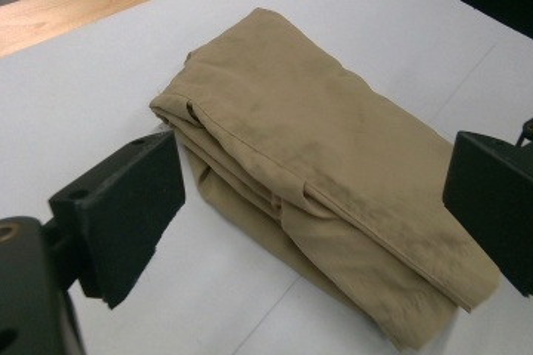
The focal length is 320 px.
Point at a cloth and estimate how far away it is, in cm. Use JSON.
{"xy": [324, 170], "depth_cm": 18.3}
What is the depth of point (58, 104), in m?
0.251
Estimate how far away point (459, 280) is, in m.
0.175
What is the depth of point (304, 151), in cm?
19.1
